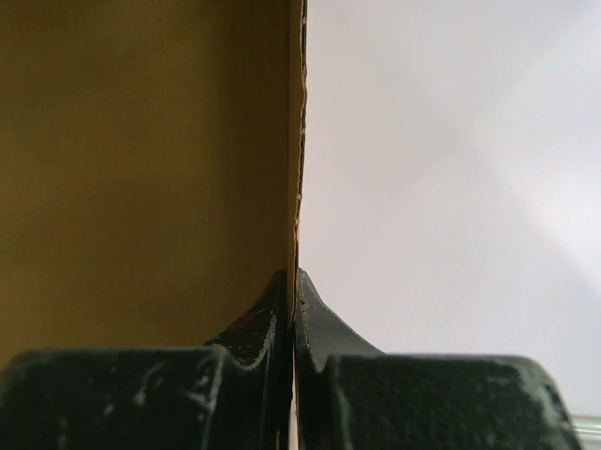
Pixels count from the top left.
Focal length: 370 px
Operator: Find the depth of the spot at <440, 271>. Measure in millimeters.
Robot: About 657 mm.
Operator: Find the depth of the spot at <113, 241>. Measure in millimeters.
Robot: About 158 mm.
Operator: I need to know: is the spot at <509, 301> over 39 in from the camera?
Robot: No.
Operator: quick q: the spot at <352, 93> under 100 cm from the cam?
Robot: Yes.
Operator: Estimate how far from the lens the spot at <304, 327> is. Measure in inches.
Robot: About 3.5 in.
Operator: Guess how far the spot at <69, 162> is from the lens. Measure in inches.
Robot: About 6.1 in.
